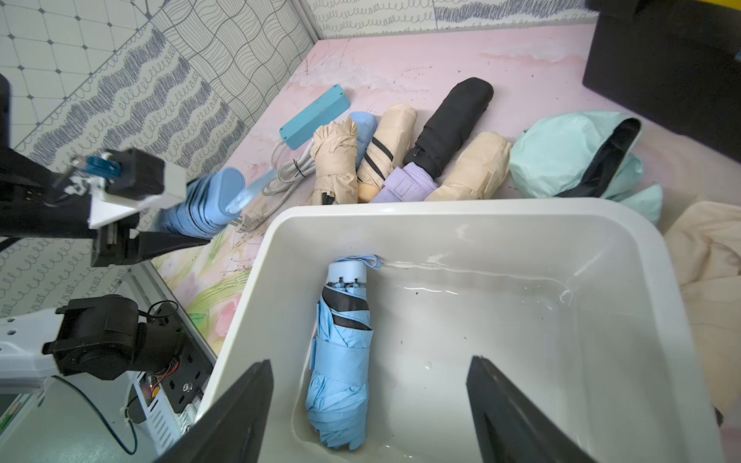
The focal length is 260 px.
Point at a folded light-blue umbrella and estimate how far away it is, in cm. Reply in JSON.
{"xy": [340, 360], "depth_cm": 26.2}
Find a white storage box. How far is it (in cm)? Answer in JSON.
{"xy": [441, 206], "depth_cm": 19.9}
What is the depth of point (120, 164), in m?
0.206
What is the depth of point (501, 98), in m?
0.408
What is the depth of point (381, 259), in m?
0.302
